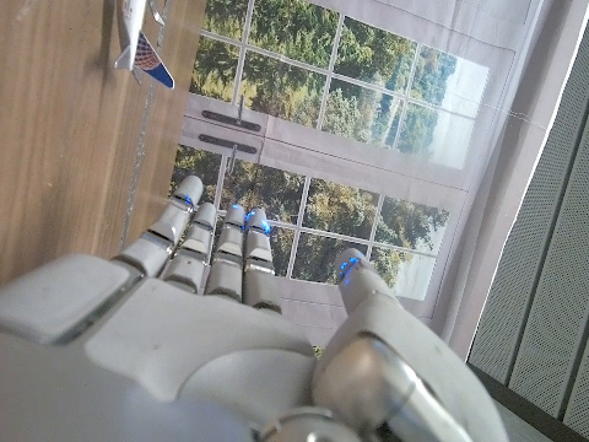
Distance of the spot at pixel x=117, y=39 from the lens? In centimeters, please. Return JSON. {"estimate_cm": 19.9}
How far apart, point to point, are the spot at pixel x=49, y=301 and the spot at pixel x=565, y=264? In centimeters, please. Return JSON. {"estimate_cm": 162.0}
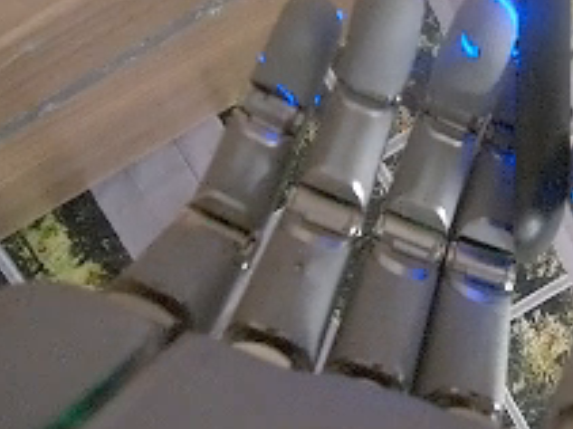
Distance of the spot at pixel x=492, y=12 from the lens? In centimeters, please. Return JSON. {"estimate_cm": 12.2}
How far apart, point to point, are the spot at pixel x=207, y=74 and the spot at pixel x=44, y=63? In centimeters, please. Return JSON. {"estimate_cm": 15.8}
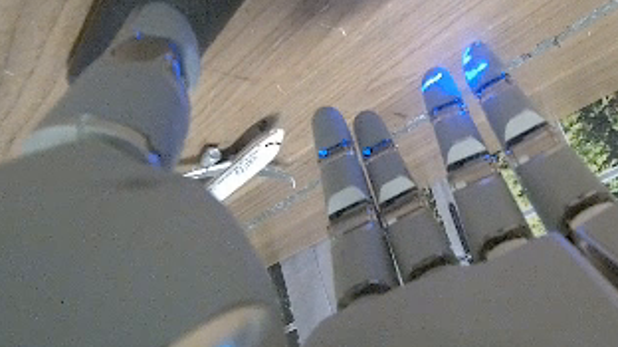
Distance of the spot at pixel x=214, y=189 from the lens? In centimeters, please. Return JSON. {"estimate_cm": 35.4}
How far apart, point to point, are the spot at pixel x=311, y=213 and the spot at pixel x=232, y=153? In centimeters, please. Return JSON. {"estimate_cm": 27.2}
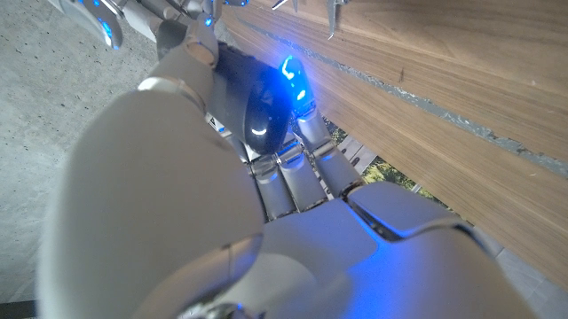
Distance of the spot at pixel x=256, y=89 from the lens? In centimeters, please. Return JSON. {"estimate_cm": 10.1}
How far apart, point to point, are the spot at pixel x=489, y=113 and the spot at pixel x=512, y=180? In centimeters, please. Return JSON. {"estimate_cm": 9.9}
